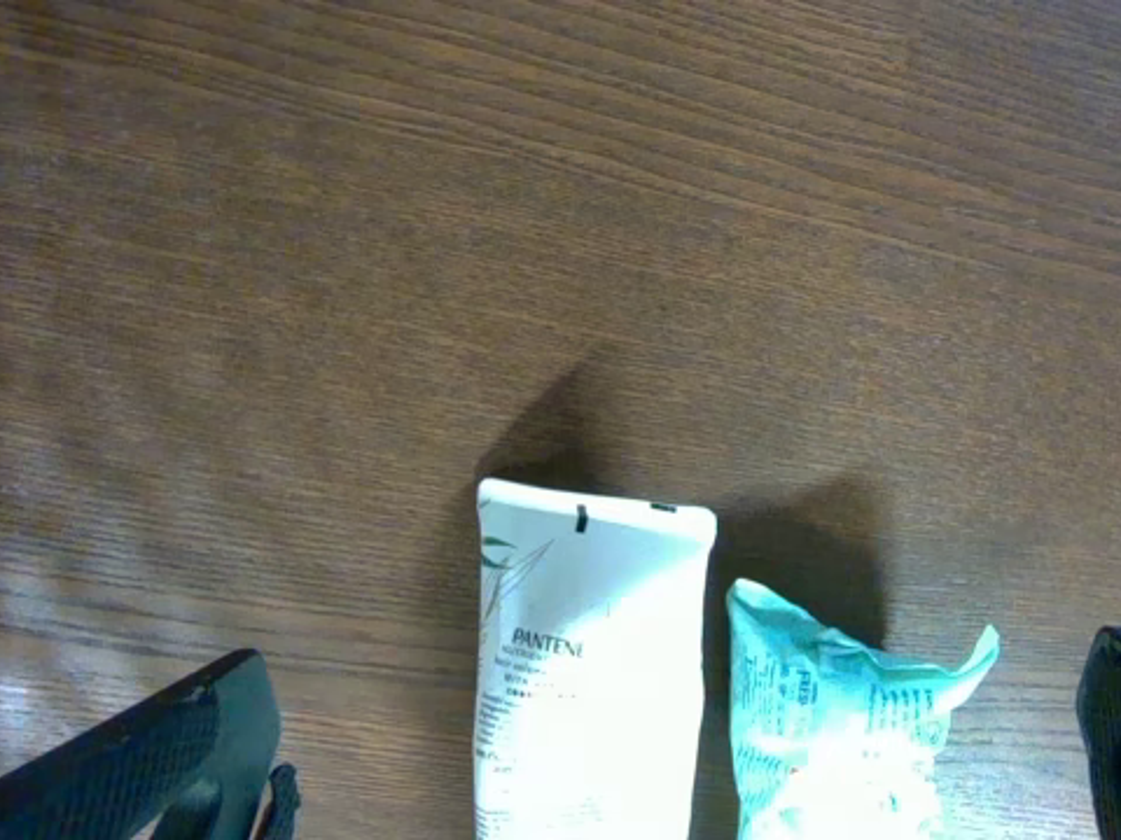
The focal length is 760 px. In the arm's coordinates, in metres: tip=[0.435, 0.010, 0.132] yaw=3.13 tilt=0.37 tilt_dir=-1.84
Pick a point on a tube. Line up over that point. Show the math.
Tube: at (594, 558)
Going straight down, the gripper lands at: (615, 507)
Error right in the image ~ -0.006 m
Error up in the image ~ -0.014 m
Image right, in the arm's axes = (cos(yaw), sin(yaw)) = (cos(3.13), sin(3.13)) = (-1.000, 0.012)
Image up, in the arm's axes = (-sin(yaw), cos(yaw)) = (-0.012, -1.000)
Move = error right * image right + error up * image up = -0.006 * (-1.000, 0.012) + (-0.014) * (-0.012, -1.000) = (0.006, 0.014) m
Goal = tip + move = (0.435, 0.010) + (0.006, 0.014) = (0.441, 0.024) m
Length of the move = sqrt(0.006**2 + 0.014**2) = 0.015 m
Lined up to begin with (within 0.02 m)? 0.015 < 0.02, so yes
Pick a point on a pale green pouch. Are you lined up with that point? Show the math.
Pale green pouch: at (841, 708)
Going straight down, the gripper lands at: (615, 507)
Error right in the image ~ 0.061 m
Error up in the image ~ -0.053 m
Image right, in the arm's axes = (cos(yaw), sin(yaw)) = (cos(3.13), sin(3.13)) = (-1.000, 0.012)
Image up, in the arm's axes = (-sin(yaw), cos(yaw)) = (-0.012, -1.000)
Move = error right * image right + error up * image up = 0.061 * (-1.000, 0.012) + (-0.053) * (-0.012, -1.000) = (-0.060, 0.054) m
Goal = tip + move = (0.435, 0.010) + (-0.060, 0.054) = (0.375, 0.064) m
Length of the move = sqrt((-0.060)**2 + 0.054**2) = 0.081 m
Lined up (within 0.02 m)? 0.081 >= 0.02, so no
